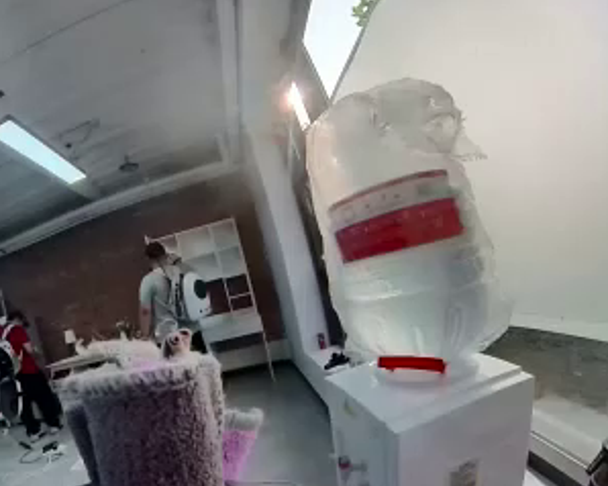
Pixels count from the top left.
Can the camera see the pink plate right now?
No
